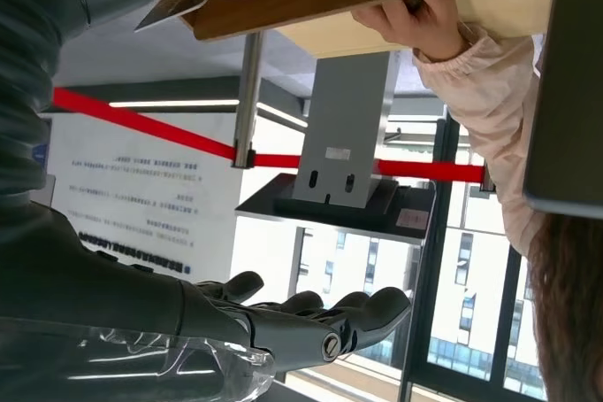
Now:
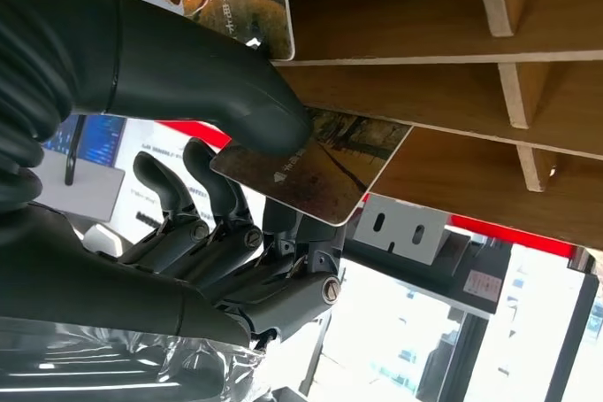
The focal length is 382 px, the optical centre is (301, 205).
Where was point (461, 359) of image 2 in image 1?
[420, 316]
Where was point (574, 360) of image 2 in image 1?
[516, 295]
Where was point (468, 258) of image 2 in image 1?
[397, 199]
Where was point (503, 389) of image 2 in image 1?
[461, 334]
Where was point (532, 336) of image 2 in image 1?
[478, 281]
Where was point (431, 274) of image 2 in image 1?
[366, 216]
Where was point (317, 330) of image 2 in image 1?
hidden
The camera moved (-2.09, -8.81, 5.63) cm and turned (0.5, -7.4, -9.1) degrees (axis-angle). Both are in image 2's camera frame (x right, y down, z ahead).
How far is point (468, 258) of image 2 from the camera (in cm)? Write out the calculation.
Same point in image 1: (397, 199)
Lens distortion: small
With the camera's turn undone = (397, 199) rotated by (-0.5, 7.4, 9.1) degrees = (451, 222)
Parallax in y = 222 - 258 = -36 px
Pixels from centre = 222 - 205 = 17 px
Depth = (focal length * move down - pixels from centre * move ahead) / parallax = (382 * (-8.81) - 17 * 5.63) / (-36) = (-3365.42 - 95.71) / (-36) = -3461.13 / (-36) = 96.1 cm
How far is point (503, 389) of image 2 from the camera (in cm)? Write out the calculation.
Same point in image 1: (461, 334)
Lens distortion: small
With the camera's turn undone = (461, 334) rotated by (-0.5, 7.4, 9.1) degrees = (498, 375)
Parallax in y = 375 - 389 = -14 px
Pixels from centre = 375 - 205 = 170 px
Depth = (focal length * move down - pixels from centre * move ahead) / parallax = (382 * (-8.81) - 170 * 5.63) / (-14) = (-3365.42 - 957.1) / (-14) = -4322.52 / (-14) = 308.8 cm
